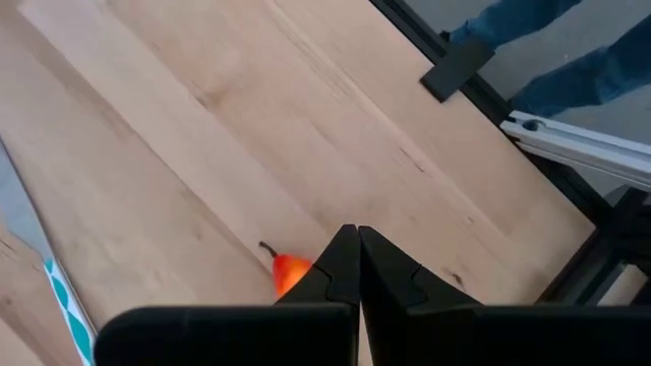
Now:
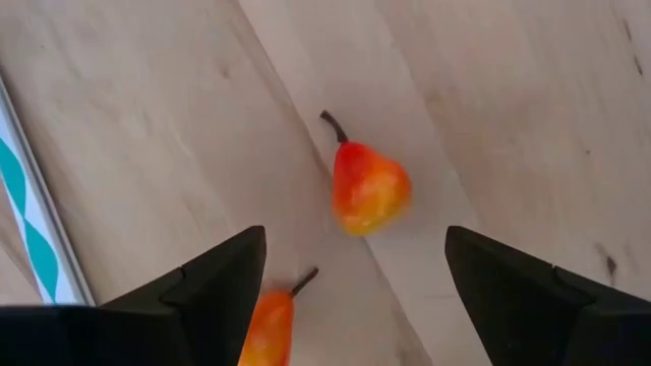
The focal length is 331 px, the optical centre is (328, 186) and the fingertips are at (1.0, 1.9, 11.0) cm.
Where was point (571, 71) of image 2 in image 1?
[386, 180]
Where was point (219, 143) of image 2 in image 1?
[203, 277]
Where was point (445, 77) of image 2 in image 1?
[321, 203]
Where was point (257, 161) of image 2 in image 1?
[228, 280]
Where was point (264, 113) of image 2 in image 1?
[225, 252]
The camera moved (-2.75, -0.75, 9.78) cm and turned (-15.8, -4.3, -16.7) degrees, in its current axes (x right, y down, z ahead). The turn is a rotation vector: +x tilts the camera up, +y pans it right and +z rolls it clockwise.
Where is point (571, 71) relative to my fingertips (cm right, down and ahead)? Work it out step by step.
Match in image 1: (386, 180)
Lens distortion: small
Corrected for the turn = (386, 180) rotated by (15.8, 4.3, 16.7) degrees = (427, 108)
Disparity in x = 427 − 571 = -144 px
Pixels from centre = 427 − 328 = 99 px
Depth = (focal length × move right − pixels from centre × move ahead) / disparity = (331 × (-2.75) − 99 × 9.78) / (-144) = (-910.25 − 968.22) / (-144) = -1878.47 / (-144) = 13.0 cm
Right of the camera ≈ 9.7 cm
Down from the camera ≈ -4.6 cm
From the fingertips = (right, down, depth) − fingertips = (9.7, -4.6, 13.0) − (1.0, 1.9, 11.0) = (8.7, -6.5, 2.0) cm
Between the fingers? no
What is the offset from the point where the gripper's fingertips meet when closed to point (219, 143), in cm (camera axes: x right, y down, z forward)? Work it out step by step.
Match in image 1: (203, 277)
Lens distortion: small
Corrected for the turn = (203, 277) rotated by (15.8, 4.3, 16.7) degrees = (226, 150)
Disparity in x = 226 − 219 = 7 px, too small to triangulate
Estimated depth ≈ 13.1 cm
Right of the camera = (x − centre x) × depth / focal length = (219 − 328) × 13.1 / 331 = -4.3 cm
Down from the camera = (y − centre y) × depth / focal length = (143 − 186) × 13.1 / 331 = -1.7 cm
From the fingertips = (right, down, depth) − fingertips = (-4.3, -1.7, 13.1) − (1.0, 1.9, 11.0) = (-5.3, -3.6, 2.1) cm
Between the fingers? no
